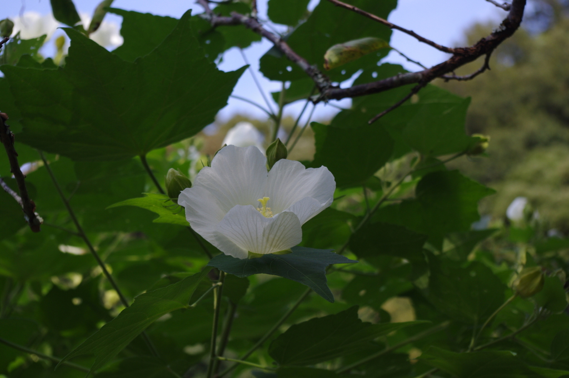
The physical width of the bare branch at pixel (398, 103) comes out to 0.4 cm.
In actual size, the bigger of the bare branch at pixel (398, 103) and the white flower at pixel (254, 202) is the white flower.
Out of the green leaf at pixel (328, 337) and the white flower at pixel (254, 202), the one further from the camera is the green leaf.
The distance of the green leaf at pixel (328, 337) from the white petal at pixel (260, 230) is about 14.4 cm.
